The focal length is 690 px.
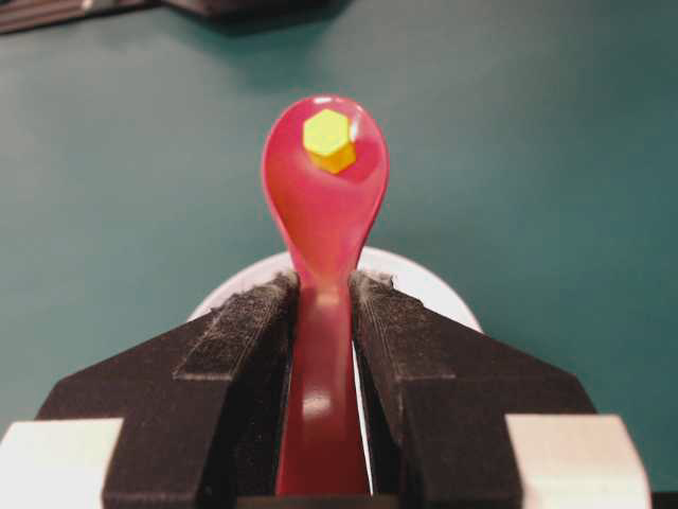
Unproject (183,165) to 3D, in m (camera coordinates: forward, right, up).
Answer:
(0.499, -0.109, 0.071)

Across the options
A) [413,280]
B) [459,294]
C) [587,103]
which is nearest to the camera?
[413,280]

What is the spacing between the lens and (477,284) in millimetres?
404

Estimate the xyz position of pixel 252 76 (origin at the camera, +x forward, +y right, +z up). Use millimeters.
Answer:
(548, -65, 149)

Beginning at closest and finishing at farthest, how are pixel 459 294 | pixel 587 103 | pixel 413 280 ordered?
pixel 413 280 → pixel 459 294 → pixel 587 103

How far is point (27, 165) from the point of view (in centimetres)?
52.4

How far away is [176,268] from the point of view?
0.444 meters

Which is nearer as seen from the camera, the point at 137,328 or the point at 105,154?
the point at 137,328

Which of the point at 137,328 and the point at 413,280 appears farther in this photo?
the point at 137,328

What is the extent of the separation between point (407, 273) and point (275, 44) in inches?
11.88

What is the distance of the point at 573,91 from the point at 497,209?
12.2cm

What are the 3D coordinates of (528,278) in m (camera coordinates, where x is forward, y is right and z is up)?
(0.402, 0.113, -0.008)

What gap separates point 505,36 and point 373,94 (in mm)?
116

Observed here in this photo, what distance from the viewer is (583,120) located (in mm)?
470

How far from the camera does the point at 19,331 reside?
0.433m

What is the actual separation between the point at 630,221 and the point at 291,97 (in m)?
0.260

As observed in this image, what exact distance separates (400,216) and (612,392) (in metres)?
0.165

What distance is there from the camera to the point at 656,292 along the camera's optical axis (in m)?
0.385

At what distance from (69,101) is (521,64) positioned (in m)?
0.361

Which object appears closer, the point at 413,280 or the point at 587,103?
the point at 413,280

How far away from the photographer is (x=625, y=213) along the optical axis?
0.419m

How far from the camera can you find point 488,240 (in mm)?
422

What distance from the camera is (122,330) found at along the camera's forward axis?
0.422 metres
